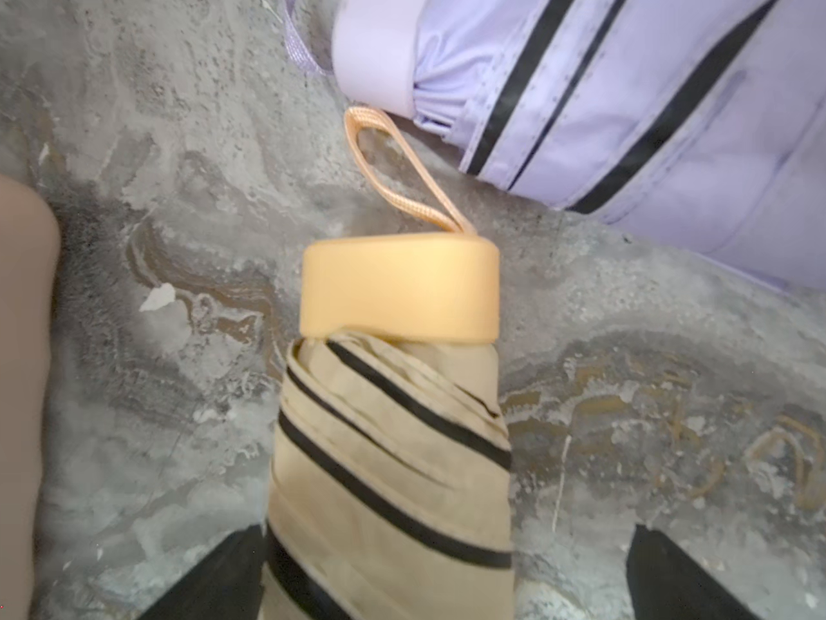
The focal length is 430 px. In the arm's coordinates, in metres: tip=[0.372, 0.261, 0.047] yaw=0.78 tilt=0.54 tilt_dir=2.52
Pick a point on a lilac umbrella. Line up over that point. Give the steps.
Lilac umbrella: at (727, 92)
Going straight down, the gripper lands at: (463, 498)
Offset right in the image ≈ 0.055 m
Offset up in the image ≈ 0.090 m
Image right, in the arm's axes = (cos(yaw), sin(yaw)) = (cos(0.78), sin(0.78)) = (0.711, 0.703)
Image up, in the arm's axes = (-sin(yaw), cos(yaw)) = (-0.703, 0.711)
Move = offset right × image right + offset up × image up = 0.055 × (0.711, 0.703) + 0.090 × (-0.703, 0.711) = (-0.024, 0.103) m
Target = tip + move = (0.372, 0.261) + (-0.024, 0.103) = (0.348, 0.364) m
Distance to move = √((-0.024)² + 0.103²) = 0.106 m
Already lined up (within 0.02 m)? 0.106 ≥ 0.02, so no
